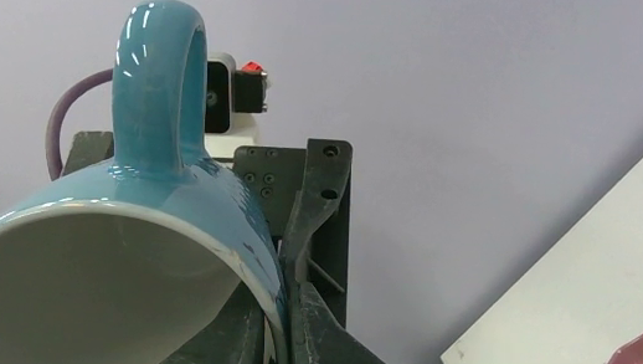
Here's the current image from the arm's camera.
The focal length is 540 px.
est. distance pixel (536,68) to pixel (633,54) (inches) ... 4.8
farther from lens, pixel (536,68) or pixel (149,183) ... pixel (536,68)
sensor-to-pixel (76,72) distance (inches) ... 25.2
